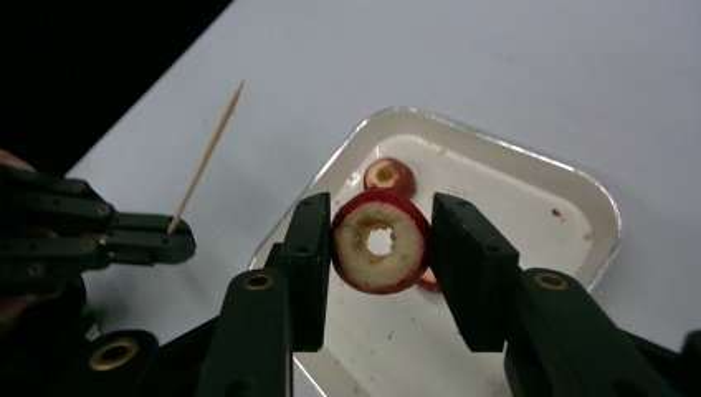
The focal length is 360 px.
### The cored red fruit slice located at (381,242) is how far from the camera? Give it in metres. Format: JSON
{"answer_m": 0.202}

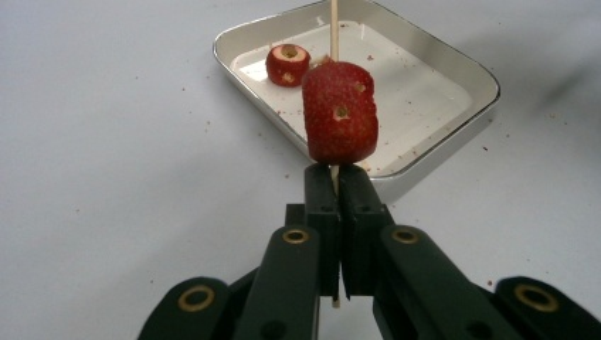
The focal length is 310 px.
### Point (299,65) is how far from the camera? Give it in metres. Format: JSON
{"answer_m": 0.191}

